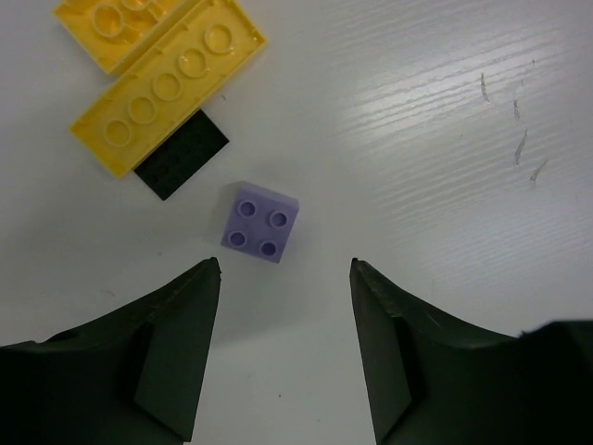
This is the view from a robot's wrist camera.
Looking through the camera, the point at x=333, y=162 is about 7.5 inches away.
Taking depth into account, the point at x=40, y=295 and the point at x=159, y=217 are 3.4 inches apart.
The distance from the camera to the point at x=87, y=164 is 7.3 inches.
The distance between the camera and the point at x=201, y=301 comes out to 4.7 inches.
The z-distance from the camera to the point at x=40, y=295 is 8.1 inches.
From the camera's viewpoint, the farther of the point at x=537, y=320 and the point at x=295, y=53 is the point at x=537, y=320.
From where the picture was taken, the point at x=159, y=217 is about 7.7 inches away.
